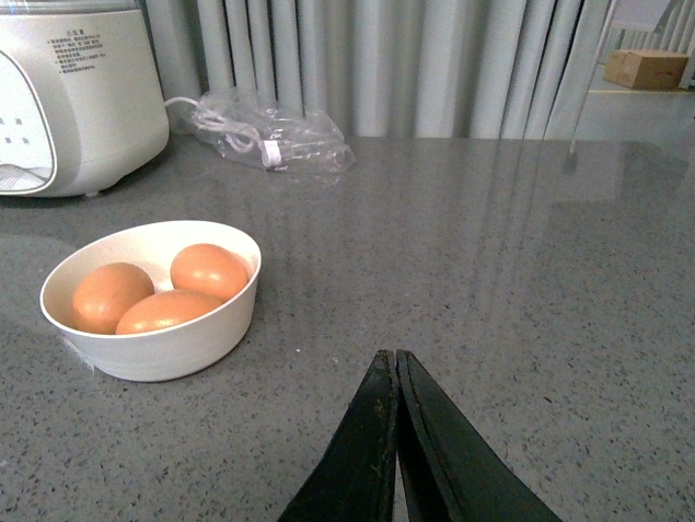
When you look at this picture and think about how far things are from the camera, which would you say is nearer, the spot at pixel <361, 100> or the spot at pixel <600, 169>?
The spot at pixel <600, 169>
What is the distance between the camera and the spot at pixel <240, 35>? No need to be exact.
59 cm
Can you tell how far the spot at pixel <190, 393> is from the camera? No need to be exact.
24 cm
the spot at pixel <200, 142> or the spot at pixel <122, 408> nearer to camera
The spot at pixel <122, 408>
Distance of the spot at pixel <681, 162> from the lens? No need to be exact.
56 cm
